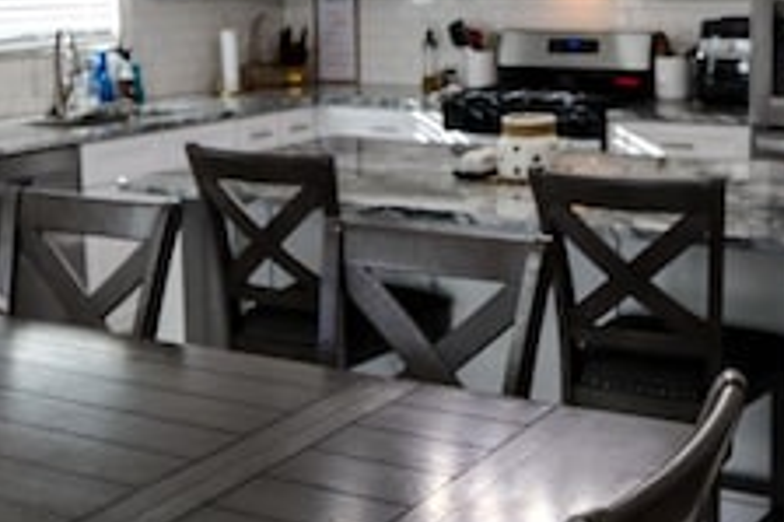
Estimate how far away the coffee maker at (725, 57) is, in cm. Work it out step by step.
Opposite edges: (722, 15), (722, 112)
True size ≈ 37.7 cm
Size in the image = 112 − 15 = 97 px
Focal length ≈ 1410 px
Distance from the camera = focal length × true size ÷ size in the image = 1410 × 37.7 ÷ 97 = 548.0 cm
